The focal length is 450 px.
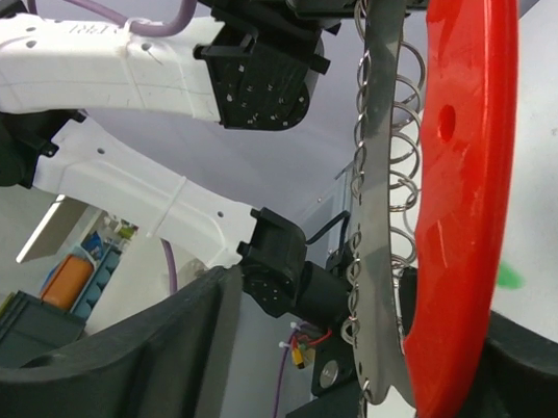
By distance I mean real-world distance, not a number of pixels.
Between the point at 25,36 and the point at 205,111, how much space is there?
144 mm

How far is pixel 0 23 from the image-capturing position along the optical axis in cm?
36.2

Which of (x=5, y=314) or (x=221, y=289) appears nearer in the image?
(x=221, y=289)

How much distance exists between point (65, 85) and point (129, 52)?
0.213 ft

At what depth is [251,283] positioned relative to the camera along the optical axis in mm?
467

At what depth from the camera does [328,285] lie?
0.50m

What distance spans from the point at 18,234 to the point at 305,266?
8.940ft

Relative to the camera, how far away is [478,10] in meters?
0.06

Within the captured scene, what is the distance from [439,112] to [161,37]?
0.28 metres

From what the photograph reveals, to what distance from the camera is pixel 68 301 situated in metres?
2.49

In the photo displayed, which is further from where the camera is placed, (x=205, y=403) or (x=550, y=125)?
(x=550, y=125)

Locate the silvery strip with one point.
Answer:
[380, 230]

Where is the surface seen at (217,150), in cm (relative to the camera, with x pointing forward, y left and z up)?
(77.3, 10.0, 9.8)

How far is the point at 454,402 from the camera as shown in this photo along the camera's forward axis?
7.3cm

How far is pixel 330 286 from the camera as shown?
0.50 m

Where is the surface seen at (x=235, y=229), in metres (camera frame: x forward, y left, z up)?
(0.459, 0.041, -0.020)

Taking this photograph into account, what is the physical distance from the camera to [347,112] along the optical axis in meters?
0.69

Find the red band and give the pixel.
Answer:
(457, 177)

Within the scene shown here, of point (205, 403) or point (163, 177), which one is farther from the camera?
point (163, 177)
